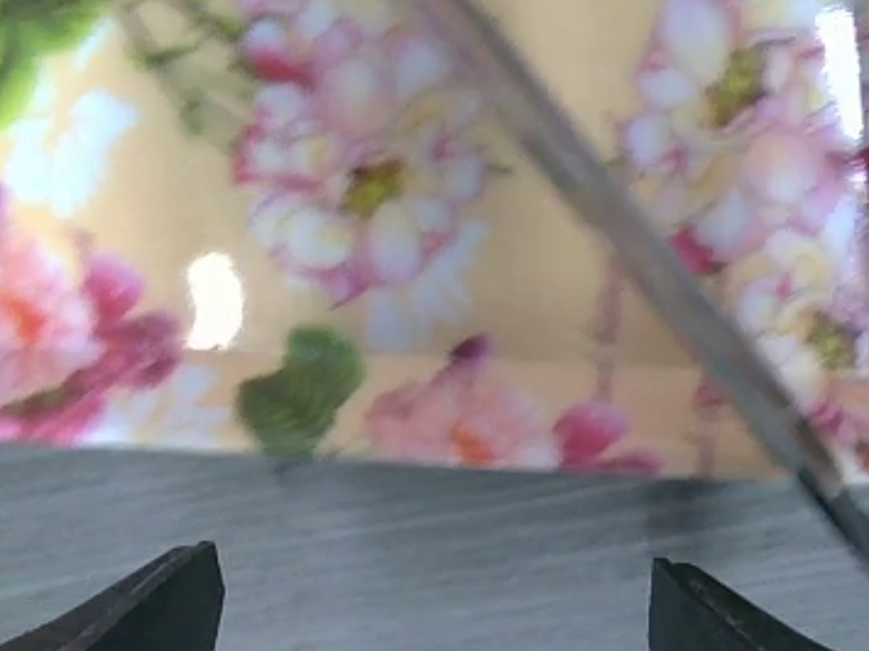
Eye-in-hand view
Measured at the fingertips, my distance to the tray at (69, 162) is 3.3 in.
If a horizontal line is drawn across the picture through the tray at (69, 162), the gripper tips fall below it.
